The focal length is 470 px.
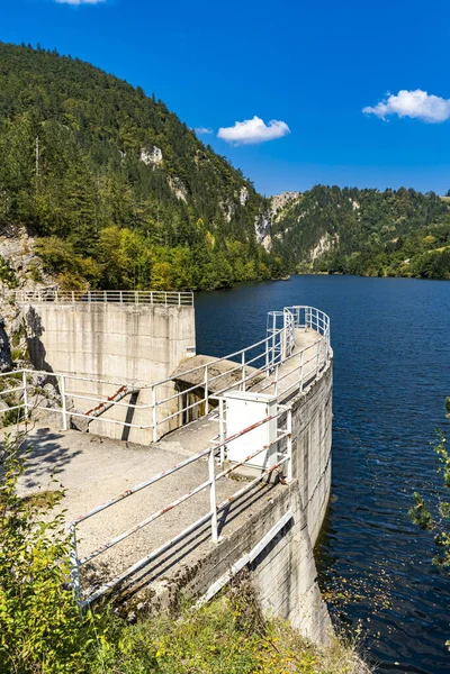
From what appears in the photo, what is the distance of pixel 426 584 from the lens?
470 inches

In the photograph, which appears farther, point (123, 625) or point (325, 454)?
point (325, 454)

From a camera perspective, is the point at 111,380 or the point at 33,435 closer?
the point at 33,435

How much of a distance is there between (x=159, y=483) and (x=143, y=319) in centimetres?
1770

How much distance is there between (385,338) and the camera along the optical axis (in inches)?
1742

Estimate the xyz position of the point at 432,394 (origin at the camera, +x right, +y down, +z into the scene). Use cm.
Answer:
(1178, 329, 2647)

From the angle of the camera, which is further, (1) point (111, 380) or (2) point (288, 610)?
(1) point (111, 380)

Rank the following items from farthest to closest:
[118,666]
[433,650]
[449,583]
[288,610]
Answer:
[449,583] > [433,650] > [288,610] > [118,666]

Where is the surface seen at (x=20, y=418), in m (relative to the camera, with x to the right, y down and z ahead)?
(-4.83, 1.93, 11.04)

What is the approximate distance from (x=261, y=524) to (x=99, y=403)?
19374 millimetres

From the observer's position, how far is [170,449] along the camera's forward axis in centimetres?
934

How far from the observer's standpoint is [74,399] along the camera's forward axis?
1059 inches

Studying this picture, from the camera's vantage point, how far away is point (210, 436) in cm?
1008

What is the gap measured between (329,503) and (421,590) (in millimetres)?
4228

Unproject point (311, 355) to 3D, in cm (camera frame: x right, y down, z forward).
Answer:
(308, 66, 1667)

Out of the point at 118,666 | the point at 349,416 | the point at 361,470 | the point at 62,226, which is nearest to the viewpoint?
the point at 118,666

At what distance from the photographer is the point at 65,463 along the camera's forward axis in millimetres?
8672

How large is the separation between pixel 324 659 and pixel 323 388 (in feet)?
26.5

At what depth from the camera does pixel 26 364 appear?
84.6ft

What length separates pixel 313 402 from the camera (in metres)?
11.8

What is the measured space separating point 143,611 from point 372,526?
11343 mm

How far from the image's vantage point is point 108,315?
2653 centimetres

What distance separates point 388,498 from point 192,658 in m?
13.3
